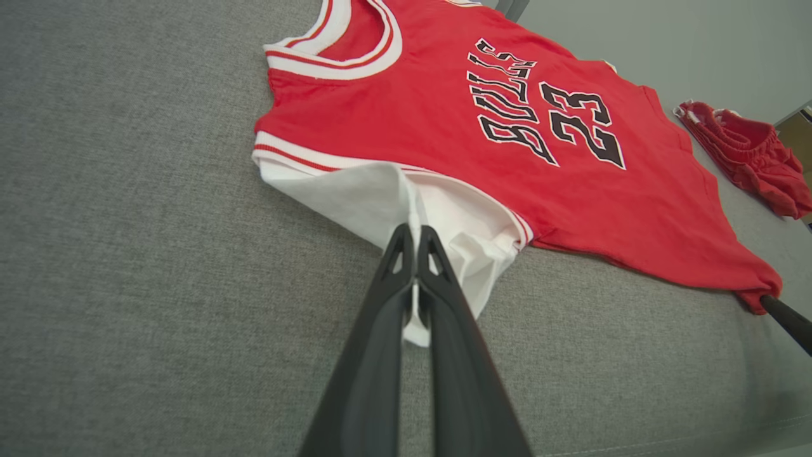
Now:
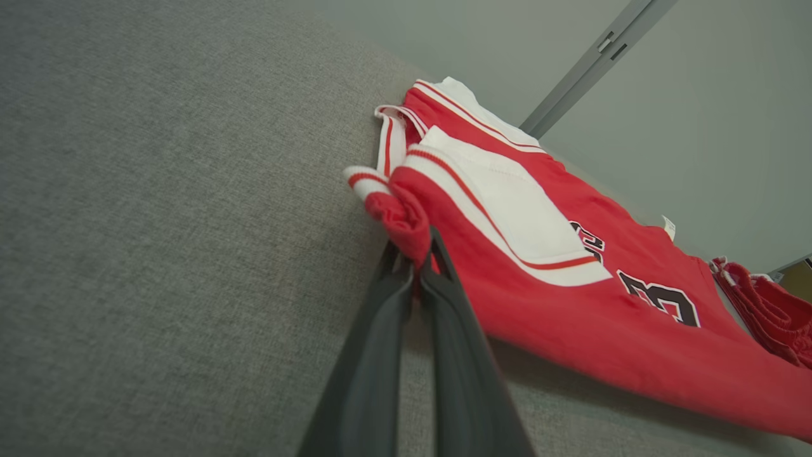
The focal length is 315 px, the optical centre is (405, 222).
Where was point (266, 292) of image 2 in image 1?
[248, 120]
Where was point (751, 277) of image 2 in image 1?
[715, 113]
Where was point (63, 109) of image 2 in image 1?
[67, 21]
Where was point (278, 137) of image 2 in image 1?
[236, 21]
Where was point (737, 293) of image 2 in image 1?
[701, 129]
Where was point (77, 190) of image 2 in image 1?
[96, 68]
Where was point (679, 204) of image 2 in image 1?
[664, 72]
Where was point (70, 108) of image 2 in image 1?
[73, 19]
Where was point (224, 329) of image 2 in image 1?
[223, 141]
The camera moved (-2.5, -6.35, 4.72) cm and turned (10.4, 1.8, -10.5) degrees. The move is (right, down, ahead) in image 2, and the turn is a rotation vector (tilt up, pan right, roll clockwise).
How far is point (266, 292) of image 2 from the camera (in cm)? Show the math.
Match in image 1: (248, 120)
Lens distortion: small
Corrected for the turn = (248, 120) rotated by (-10.4, -1.8, 10.5) degrees = (259, 153)
Parallax in y = 153 - 292 = -139 px
Pixels from centre = 153 - 222 = -69 px
Depth = (focal length * move down - pixels from centre * move ahead) / parallax = (315 * (-6.35) - (-69) * 4.72) / (-139) = (-2000.25 - (-325.68)) / (-139) = -1674.57 / (-139) = 12.0 cm
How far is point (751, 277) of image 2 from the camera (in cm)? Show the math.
Match in image 1: (715, 113)
Lens distortion: too large to triangulate
Depth by eye ≈ 36.9 cm
